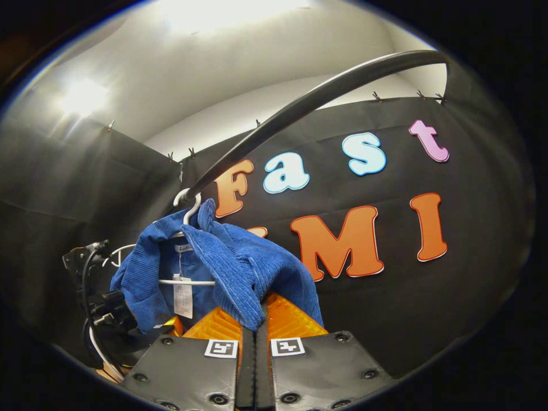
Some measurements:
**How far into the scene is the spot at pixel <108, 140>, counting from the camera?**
Roughly 757 millimetres

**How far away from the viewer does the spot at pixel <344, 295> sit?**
Roughly 626 millimetres

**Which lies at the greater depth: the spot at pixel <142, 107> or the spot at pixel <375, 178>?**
The spot at pixel <142, 107>

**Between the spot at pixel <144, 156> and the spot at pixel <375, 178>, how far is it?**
Roughly 1352 millimetres

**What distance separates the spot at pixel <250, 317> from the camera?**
Roughly 87 millimetres

